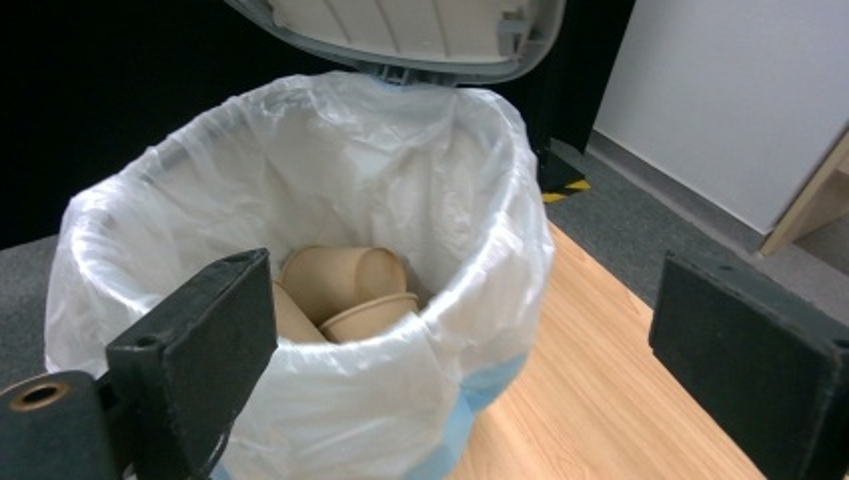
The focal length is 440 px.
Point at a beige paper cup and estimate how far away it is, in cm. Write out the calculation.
Pixel: (335, 277)
Endpoints: (332, 248), (354, 306)
Size in the image = √((354 − 332)² + (306 − 248)²) = 62 px
Physical size ≈ 4.8 cm
Distance from the camera = focal length × physical size / size in the image = 440 × 4.8 / 62 = 34.1 cm
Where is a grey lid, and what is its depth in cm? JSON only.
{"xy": [447, 43], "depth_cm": 24.3}
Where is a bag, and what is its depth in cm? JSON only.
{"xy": [337, 159], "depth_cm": 31.1}
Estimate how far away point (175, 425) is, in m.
0.06
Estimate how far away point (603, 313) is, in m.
0.45
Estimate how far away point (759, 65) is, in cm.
115.3
